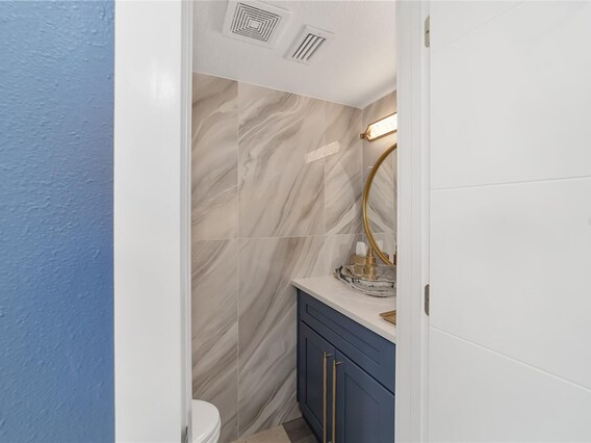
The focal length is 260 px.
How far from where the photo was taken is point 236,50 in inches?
48.8

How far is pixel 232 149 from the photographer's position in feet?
4.90

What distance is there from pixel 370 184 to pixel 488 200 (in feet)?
3.82

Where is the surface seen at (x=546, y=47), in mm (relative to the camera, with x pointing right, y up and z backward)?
(494, 343, -511)

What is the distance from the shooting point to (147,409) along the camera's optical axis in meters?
0.27

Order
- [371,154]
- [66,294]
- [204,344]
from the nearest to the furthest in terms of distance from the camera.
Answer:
[66,294]
[204,344]
[371,154]

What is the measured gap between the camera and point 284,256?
1628mm

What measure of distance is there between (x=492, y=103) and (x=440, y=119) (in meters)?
0.12

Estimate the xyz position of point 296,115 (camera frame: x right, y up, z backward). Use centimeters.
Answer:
(0, 68, -166)

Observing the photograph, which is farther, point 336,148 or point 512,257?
point 336,148

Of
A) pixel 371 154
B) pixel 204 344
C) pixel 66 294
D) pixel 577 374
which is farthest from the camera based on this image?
pixel 371 154

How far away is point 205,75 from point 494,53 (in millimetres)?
1355

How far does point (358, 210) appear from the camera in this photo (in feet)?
6.05

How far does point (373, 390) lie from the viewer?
1007 mm

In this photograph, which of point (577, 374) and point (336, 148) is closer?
point (577, 374)

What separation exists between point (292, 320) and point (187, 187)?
1503mm

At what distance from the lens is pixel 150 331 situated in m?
0.27

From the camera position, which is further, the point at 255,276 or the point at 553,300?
the point at 255,276

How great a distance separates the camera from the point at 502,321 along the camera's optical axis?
22.8 inches

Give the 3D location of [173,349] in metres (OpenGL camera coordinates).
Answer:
(-0.14, -0.14, -0.28)

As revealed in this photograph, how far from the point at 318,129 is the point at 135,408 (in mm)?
1696

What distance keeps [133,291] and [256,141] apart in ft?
4.59

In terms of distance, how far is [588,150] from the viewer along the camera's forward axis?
1.52ft
